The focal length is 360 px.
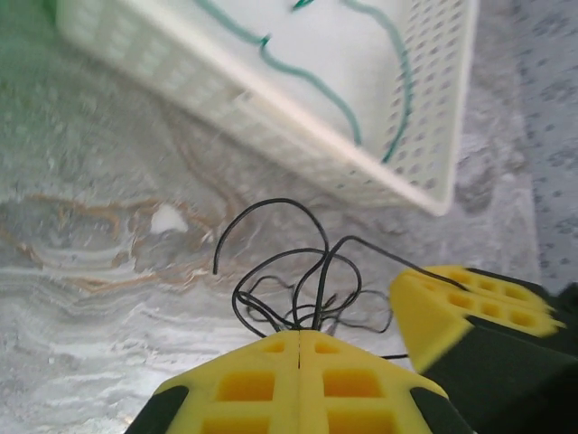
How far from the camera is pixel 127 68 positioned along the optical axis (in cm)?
18.8

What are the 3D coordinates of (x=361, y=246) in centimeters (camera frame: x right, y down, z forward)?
(5.9, 2.5, 30.9)

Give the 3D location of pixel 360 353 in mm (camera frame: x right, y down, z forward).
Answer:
(14, 29, 76)

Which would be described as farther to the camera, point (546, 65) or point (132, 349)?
point (546, 65)

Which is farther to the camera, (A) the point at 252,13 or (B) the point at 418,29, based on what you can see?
(B) the point at 418,29

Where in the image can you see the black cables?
[298, 290]

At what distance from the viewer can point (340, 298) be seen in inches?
11.34

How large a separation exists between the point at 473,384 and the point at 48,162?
0.219m

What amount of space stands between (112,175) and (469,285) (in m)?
0.190

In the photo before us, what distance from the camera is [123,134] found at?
197mm

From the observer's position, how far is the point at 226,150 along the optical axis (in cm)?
23.6

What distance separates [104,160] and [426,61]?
0.273m

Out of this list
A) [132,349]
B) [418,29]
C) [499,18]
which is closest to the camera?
[132,349]

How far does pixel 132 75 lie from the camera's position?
196 mm

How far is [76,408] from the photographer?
0.173 m

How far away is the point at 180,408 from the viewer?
0.058 m

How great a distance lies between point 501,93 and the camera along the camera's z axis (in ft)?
1.709

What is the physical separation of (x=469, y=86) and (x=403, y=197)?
1.084ft
